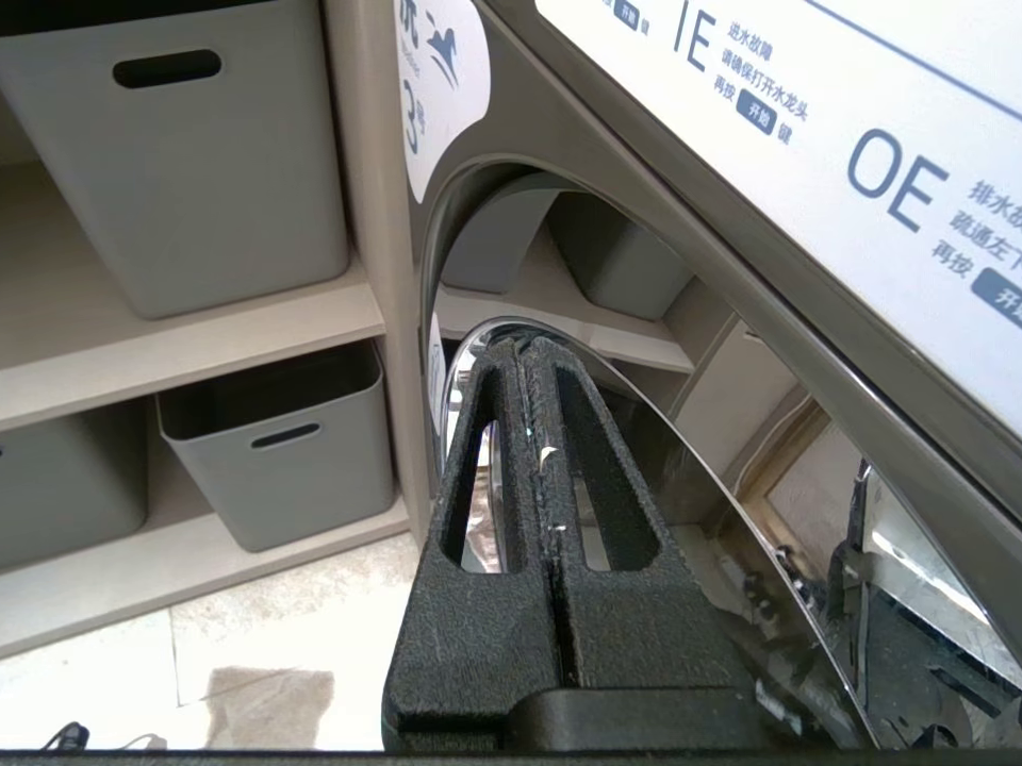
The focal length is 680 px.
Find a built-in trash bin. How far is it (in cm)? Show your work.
Pixel: (274, 429)
Endpoints: (192, 476), (386, 425)
Size in the image = √((386 − 192)² + (476 − 425)²) = 201 px
Physical size ≈ 24.1 cm
Distance = focal length × physical size ÷ size in the image = 680 × 24.1 ÷ 201 = 81.5 cm
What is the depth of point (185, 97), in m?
0.555
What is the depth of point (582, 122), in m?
0.198
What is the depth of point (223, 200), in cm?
63.8
